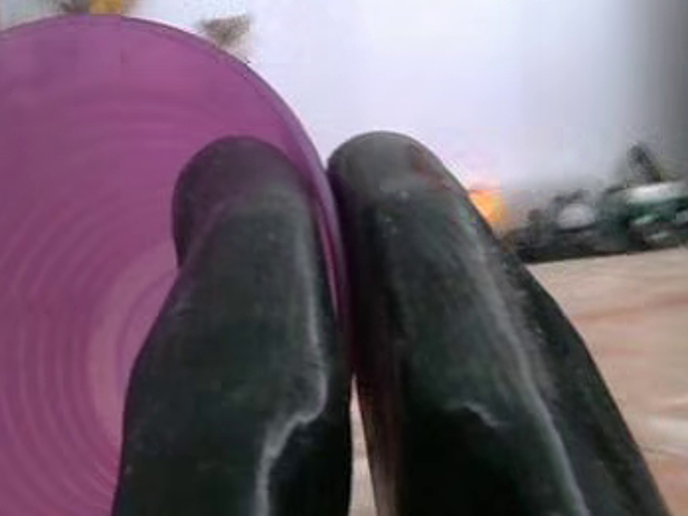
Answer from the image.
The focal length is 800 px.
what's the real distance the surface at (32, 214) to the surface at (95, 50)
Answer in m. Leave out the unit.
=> 0.035
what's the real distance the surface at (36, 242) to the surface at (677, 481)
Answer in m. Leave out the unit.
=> 0.436
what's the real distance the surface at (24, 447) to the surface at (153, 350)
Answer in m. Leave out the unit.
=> 0.066
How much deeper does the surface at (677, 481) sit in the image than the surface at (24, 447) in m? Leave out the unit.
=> 0.352
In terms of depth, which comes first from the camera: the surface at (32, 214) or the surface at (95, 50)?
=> surface at (95, 50)
